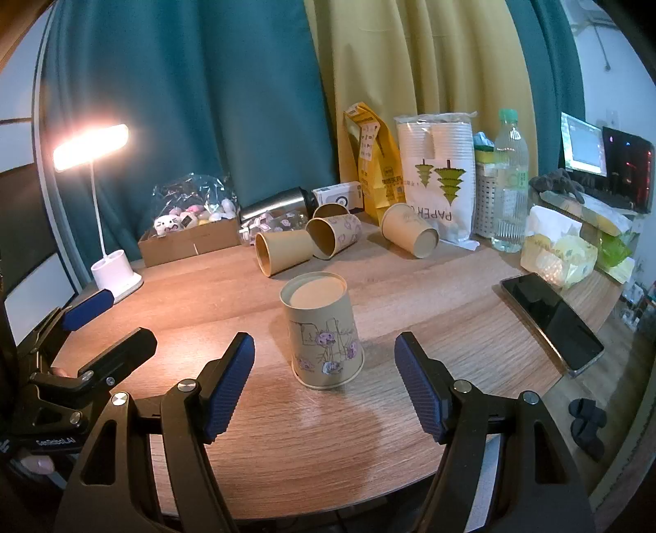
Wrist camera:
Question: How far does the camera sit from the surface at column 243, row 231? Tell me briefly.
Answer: Approximately 507 mm.

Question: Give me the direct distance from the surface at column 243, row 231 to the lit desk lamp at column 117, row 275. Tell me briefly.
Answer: About 298 mm.

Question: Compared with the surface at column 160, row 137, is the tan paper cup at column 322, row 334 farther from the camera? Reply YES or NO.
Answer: NO.

